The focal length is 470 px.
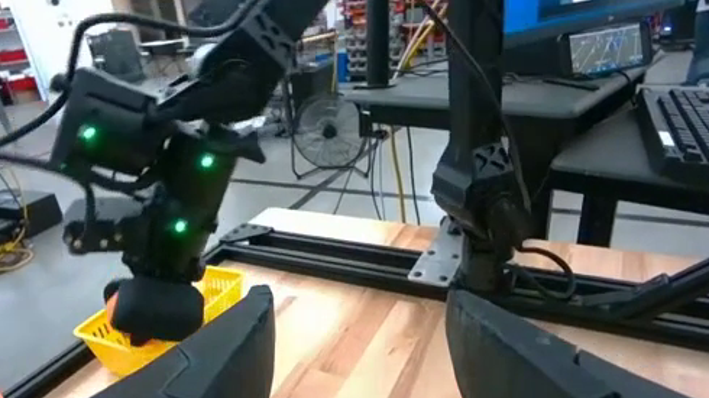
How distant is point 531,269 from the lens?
0.56 metres

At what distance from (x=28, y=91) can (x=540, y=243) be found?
19.291ft

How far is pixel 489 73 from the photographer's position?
0.45 metres

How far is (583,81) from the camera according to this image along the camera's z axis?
0.87 meters

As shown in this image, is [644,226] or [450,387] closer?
[450,387]

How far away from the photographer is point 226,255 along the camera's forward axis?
0.66m

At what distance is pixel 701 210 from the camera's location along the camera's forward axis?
25.65 inches

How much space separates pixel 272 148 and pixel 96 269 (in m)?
2.07

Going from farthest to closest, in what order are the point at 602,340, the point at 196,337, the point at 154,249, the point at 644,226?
the point at 644,226
the point at 602,340
the point at 154,249
the point at 196,337

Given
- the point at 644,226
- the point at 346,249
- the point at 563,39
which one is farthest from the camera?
the point at 644,226

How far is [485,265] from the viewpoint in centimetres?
51.9

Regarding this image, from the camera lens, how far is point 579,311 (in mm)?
484

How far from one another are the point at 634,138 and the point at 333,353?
2.118 feet

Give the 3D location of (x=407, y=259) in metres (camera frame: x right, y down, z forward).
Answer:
(0.066, 0.079, 0.607)

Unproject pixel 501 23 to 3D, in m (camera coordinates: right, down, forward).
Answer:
(0.130, -0.156, 0.437)

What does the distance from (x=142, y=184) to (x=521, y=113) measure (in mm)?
611

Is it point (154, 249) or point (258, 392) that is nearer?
point (258, 392)

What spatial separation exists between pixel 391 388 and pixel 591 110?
24.23 inches

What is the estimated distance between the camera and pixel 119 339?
46.8 centimetres

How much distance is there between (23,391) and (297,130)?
3336 mm

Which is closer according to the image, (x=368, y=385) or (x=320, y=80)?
(x=368, y=385)

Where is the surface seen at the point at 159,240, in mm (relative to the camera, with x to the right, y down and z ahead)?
(-146, 31, 339)

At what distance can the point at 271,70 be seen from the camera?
13.61 inches
